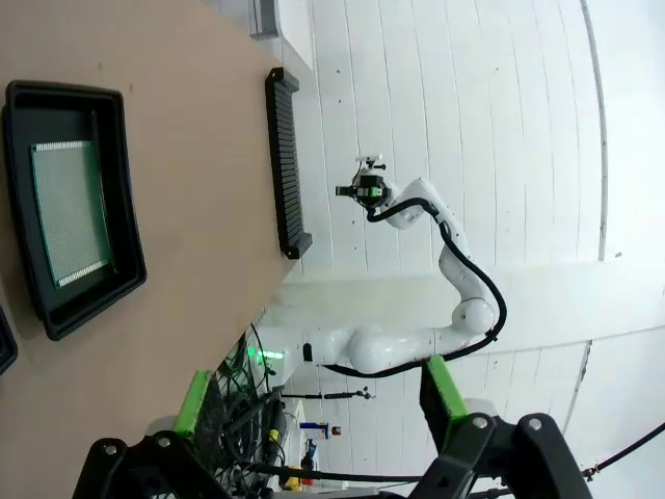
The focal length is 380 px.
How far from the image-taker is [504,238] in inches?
79.14

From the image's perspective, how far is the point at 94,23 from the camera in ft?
0.88

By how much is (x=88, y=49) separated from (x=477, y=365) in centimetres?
240.4

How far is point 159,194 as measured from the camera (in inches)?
16.31

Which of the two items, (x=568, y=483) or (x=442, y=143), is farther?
(x=442, y=143)

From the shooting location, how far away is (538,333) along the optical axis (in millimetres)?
2010

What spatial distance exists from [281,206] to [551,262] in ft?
5.96

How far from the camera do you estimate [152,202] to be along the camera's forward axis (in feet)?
1.30

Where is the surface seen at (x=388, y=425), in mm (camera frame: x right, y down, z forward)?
(378, 1174, 2360)

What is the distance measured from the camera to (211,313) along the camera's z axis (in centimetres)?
53.9

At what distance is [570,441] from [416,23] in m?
3.10

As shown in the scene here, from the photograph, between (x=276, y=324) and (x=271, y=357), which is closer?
(x=271, y=357)

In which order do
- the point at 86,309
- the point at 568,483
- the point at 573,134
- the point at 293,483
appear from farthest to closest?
1. the point at 573,134
2. the point at 293,483
3. the point at 86,309
4. the point at 568,483

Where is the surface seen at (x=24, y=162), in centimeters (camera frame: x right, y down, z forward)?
(-23.6, -6.9, 21.2)

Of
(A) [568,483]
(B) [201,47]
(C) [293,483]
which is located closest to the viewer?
(A) [568,483]

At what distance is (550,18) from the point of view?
1673 mm

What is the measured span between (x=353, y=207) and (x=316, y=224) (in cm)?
23.6

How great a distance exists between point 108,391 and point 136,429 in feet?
0.21

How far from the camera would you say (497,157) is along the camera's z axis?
1.93 meters

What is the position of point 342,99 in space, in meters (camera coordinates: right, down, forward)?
(0.054, -0.856, 1.971)

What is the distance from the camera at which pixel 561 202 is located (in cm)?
191.8

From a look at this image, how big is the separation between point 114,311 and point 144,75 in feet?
0.88

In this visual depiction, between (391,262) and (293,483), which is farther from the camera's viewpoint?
(391,262)
